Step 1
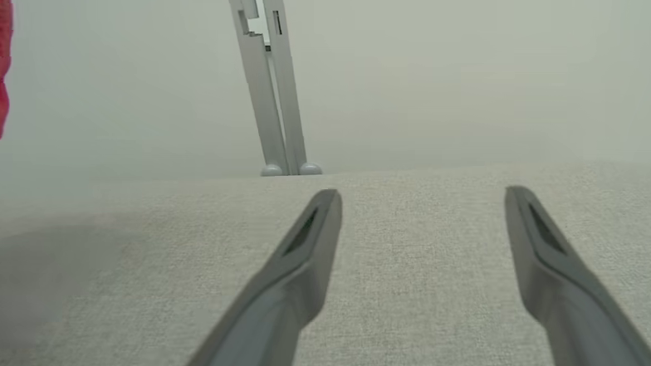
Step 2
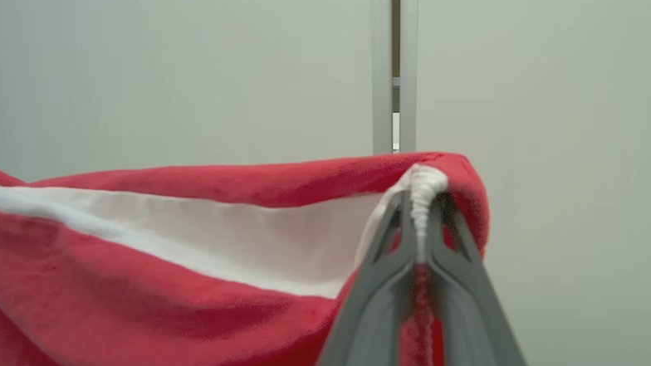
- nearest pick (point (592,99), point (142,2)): point (592,99)
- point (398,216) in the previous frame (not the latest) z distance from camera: 0.35 m
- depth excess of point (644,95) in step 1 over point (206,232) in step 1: 0.26 m
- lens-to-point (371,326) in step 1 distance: 0.25 m
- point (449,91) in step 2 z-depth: 0.70 m
